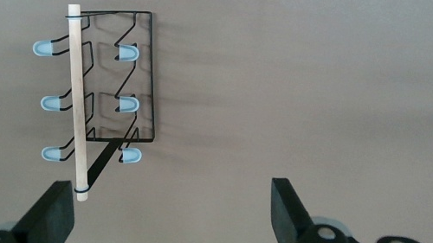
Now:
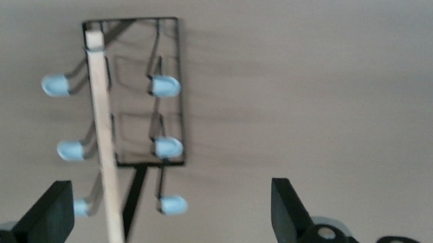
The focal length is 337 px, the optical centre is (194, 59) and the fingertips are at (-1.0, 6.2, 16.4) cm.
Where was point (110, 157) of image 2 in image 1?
[81, 107]
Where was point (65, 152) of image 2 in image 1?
[46, 104]
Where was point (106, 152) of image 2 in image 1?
[77, 101]
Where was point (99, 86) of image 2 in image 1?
[74, 45]
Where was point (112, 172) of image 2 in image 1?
[81, 118]
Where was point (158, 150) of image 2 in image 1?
[121, 105]
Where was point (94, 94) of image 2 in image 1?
[70, 52]
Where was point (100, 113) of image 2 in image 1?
[74, 67]
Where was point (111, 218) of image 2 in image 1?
[78, 159]
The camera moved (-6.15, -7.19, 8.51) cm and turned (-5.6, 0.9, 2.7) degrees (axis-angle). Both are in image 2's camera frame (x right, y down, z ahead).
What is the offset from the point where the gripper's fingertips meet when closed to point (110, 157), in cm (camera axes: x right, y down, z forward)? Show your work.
Match in image 1: (81, 107)
Lens distortion: small
With the camera's turn undone = (81, 107) rotated by (5.6, -0.9, -2.7) degrees = (78, 79)
Disparity in y = 79 - 157 = -78 px
Pixels from centre = 79 - 59 = 20 px
Depth = (focal length * move down - pixels from centre * move ahead) / disparity = (337 * (-7.19) - 20 * 8.51) / (-78) = (-2423.03 - 170.2) / (-78) = -2593.23 / (-78) = 33.2 cm
Right of the camera = (x - centre x) * depth / focal length = (110 - 194) * 33.2 / 337 = -8.3 cm
Down from the camera = (y - centre y) * depth / focal length = (157 - 59) * 33.2 / 337 = 9.7 cm
Offset = (right, down, depth) - fingertips = (-8.3, 9.7, 33.2) - (-1.0, 6.2, 16.4) = (-7.3, 3.5, 16.8) cm
Would closing now pinch that exact spot? no
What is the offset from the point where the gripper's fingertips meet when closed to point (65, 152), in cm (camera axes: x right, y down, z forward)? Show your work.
Match in image 1: (46, 104)
Lens distortion: small
With the camera's turn undone = (46, 104) rotated by (5.6, -0.9, -2.7) degrees = (43, 78)
Disparity in y = 78 - 152 = -74 px
Pixels from centre = 78 - 59 = 19 px
Depth = (focal length * move down - pixels from centre * move ahead) / disparity = (337 * (-7.19) - 19 * 8.51) / (-74) = (-2423.03 - 161.69) / (-74) = -2584.72 / (-74) = 34.9 cm
Right of the camera ≈ -13.5 cm
Down from the camera ≈ 9.8 cm
Offset = (right, down, depth) - fingertips = (-13.5, 9.8, 34.9) - (-1.0, 6.2, 16.4) = (-12.5, 3.6, 18.5) cm
Would closing now pinch that exact spot? no
